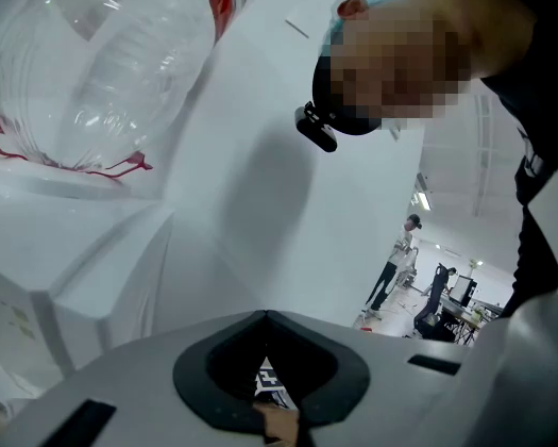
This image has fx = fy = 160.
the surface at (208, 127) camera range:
27.8 centimeters
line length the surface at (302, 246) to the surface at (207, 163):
33.0 centimeters
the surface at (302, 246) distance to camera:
46.5 centimeters
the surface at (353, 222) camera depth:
56.0 centimeters
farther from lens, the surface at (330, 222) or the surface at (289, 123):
the surface at (330, 222)
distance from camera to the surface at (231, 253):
36.3 centimeters
